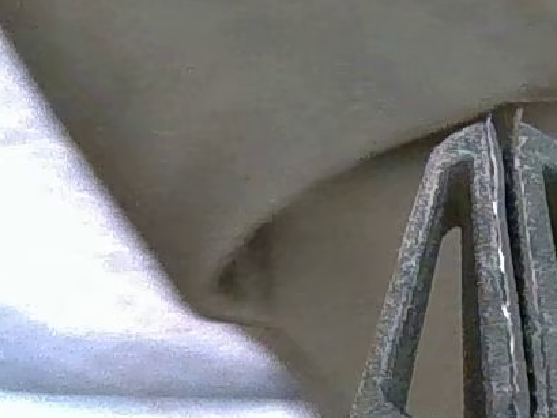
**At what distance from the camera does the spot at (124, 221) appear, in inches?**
7.4 in

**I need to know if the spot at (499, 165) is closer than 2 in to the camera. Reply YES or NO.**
NO

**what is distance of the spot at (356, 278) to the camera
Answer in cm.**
19.5 cm

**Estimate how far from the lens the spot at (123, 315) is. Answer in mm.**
213 mm

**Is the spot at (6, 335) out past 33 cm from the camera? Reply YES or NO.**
NO

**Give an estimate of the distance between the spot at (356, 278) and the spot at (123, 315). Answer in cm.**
5.6 cm

